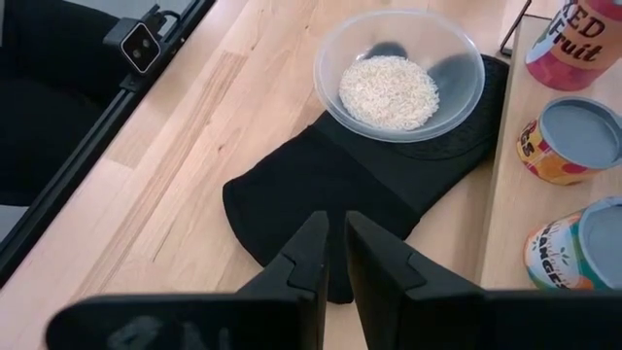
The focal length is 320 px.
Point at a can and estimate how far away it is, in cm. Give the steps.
Position in the image: (575, 52)
Edge pixels: (551, 22), (611, 66)
Size in the image = √((611 - 551)² + (66 - 22)²) = 74 px
Physical size ≈ 6.0 cm
Distance from the camera = focal length · physical size / size in the image = 320 · 6.0 / 74 = 25.9 cm
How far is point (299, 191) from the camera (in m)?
0.295
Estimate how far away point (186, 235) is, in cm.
30.3
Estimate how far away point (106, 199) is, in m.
0.325
